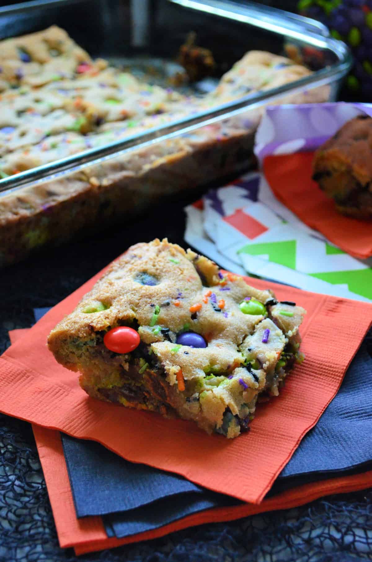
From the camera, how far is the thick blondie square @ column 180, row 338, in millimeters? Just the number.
318
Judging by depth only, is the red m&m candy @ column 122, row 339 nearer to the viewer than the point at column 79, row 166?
Yes.
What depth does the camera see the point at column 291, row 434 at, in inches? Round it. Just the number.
12
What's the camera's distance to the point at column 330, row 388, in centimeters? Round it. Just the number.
32
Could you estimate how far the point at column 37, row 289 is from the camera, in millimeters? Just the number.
389
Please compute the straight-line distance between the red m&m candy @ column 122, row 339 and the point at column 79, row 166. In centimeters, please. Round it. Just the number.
11
